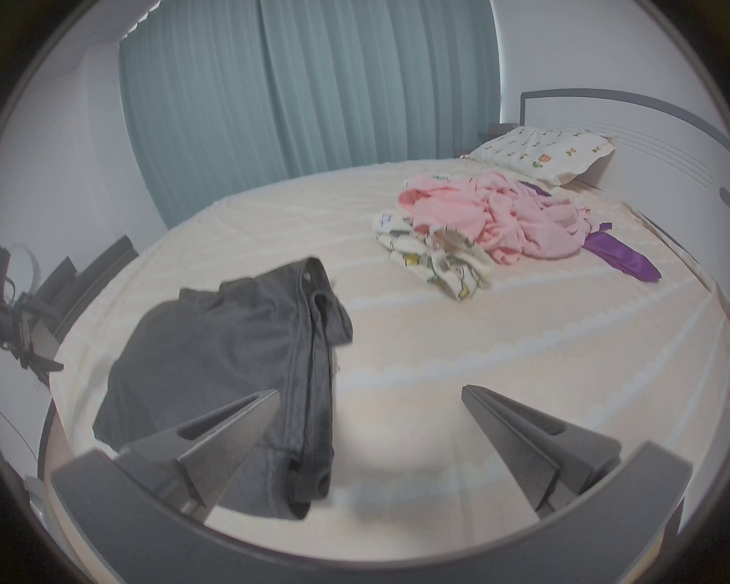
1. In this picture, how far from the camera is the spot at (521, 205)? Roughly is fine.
Around 9 in.
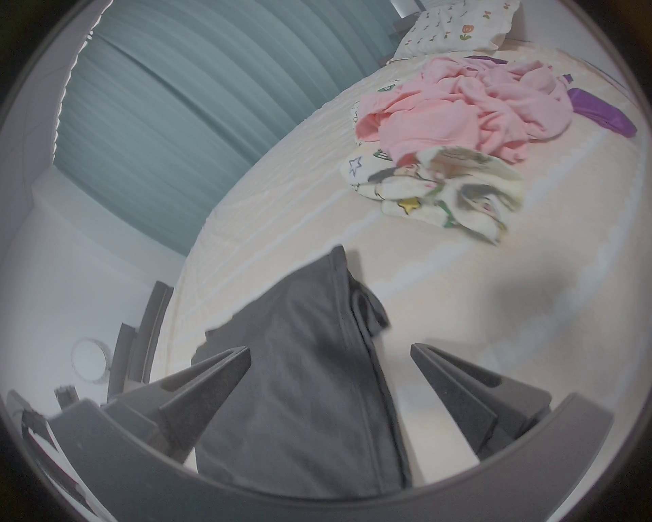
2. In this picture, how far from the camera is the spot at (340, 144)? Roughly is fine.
Around 13 in.
